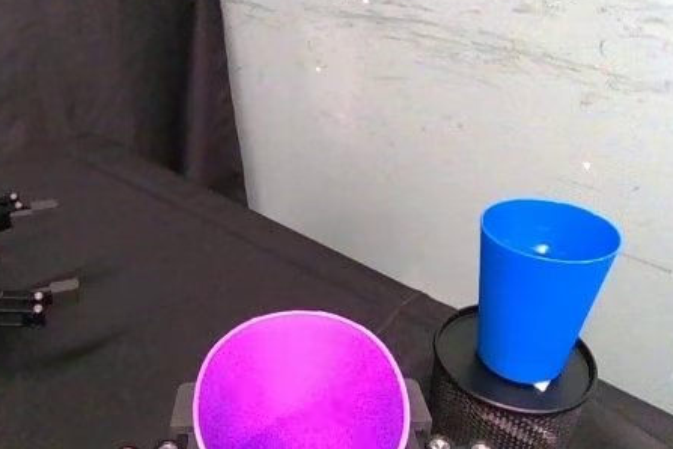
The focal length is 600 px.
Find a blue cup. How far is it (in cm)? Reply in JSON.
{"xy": [535, 291], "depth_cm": 27.3}
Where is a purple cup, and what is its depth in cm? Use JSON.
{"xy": [301, 404], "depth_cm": 17.2}
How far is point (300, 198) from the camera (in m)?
1.048
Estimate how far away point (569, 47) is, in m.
0.615
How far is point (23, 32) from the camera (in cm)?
79.5
